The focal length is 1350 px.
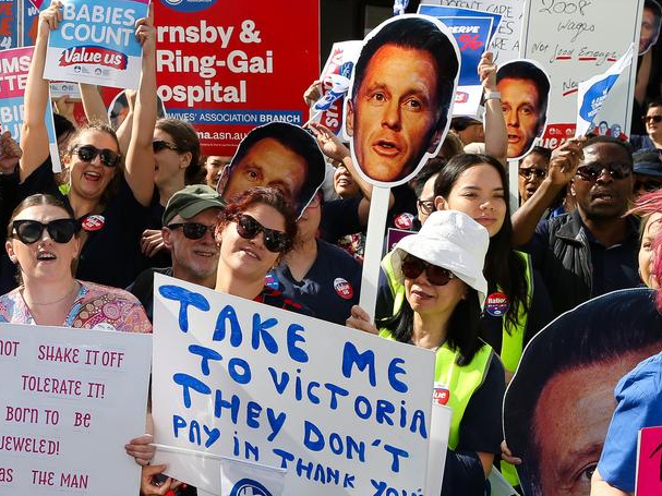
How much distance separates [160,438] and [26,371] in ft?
1.56

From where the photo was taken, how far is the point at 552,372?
3993 millimetres

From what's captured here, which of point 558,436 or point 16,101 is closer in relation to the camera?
point 558,436

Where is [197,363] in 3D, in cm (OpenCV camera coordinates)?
(-41, 35, 411)

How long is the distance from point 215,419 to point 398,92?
1.40m

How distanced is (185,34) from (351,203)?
1.50 meters

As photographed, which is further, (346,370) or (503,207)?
(503,207)

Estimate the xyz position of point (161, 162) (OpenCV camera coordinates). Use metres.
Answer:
(-0.74, -0.37, 5.89)

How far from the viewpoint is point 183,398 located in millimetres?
4132

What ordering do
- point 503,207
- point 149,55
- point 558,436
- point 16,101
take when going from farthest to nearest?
point 16,101 → point 149,55 → point 503,207 → point 558,436

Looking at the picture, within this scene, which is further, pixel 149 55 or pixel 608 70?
pixel 608 70

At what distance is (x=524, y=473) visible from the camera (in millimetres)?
4060

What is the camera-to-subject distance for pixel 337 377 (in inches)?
158

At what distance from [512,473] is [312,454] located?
1027 mm

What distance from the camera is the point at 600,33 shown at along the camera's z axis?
30.1 ft

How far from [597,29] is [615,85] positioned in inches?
34.9

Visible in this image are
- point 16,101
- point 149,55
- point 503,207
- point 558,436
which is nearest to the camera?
point 558,436

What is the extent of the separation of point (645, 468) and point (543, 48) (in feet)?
20.3

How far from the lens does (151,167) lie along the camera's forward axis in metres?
5.67

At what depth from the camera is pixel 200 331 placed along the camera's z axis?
4095 millimetres

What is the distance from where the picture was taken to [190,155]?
236 inches

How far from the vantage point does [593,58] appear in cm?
918

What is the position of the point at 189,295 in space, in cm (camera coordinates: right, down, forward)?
(-43, 15, 409)
